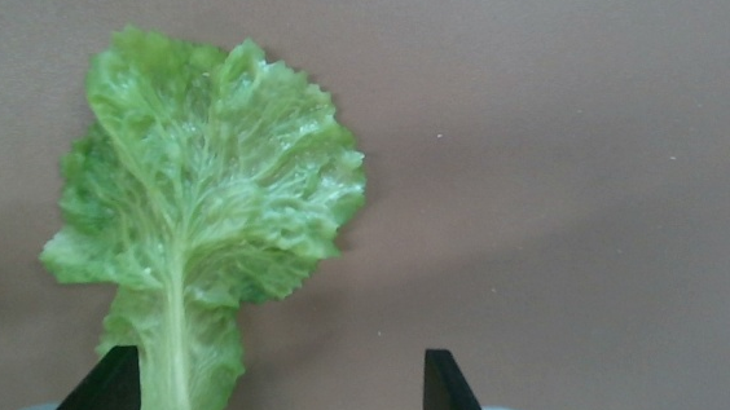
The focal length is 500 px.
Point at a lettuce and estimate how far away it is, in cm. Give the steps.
Pixel: (201, 205)
Endpoints: (62, 185), (280, 298)
Apparent size = sqrt((280 - 62)^2 + (298 - 185)^2) = 246 px
Physical size: about 10.0 cm
Depth = focal length * physical size / apparent size = 500 * 10.0 / 246 = 20.3 cm
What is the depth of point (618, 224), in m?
0.22
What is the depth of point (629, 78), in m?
0.21
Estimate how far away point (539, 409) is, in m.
0.24
